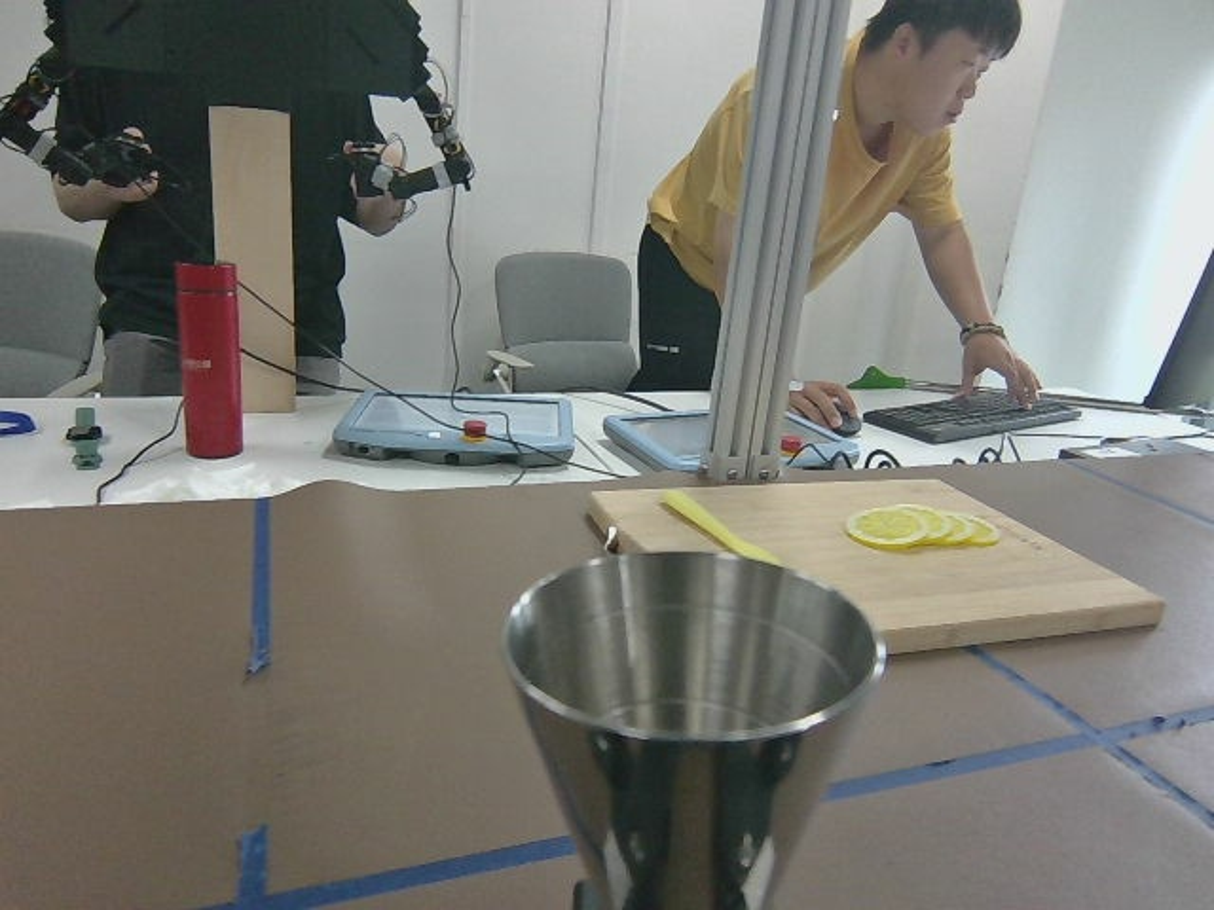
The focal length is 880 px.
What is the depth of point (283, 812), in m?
0.36
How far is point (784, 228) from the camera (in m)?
0.71
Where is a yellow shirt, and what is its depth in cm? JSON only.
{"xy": [865, 188], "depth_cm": 168.0}
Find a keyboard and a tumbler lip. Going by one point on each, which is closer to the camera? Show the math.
Keyboard: at (989, 412), depth ≈ 148.9 cm
Tumbler lip: at (528, 691), depth ≈ 16.2 cm
Compare the depths: 16.2 < 148.9
Answer: tumbler lip
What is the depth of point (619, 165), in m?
2.62
